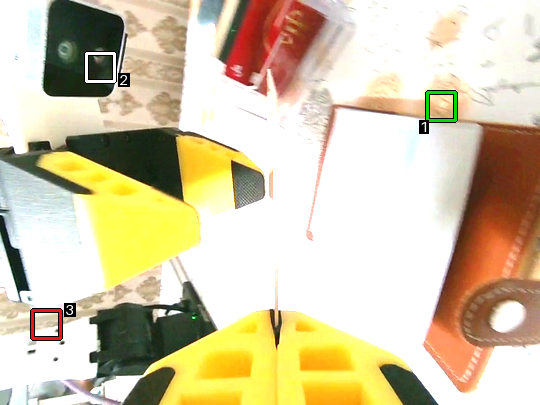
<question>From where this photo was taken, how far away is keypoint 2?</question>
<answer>Keypoint 2 sits about 6.4 in away.</answer>
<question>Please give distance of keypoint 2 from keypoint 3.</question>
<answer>Best guess: 28.8 in.</answer>
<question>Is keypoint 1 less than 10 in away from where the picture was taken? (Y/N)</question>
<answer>Y.</answer>
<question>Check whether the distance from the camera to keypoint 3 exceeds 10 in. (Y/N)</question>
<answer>Y.</answer>
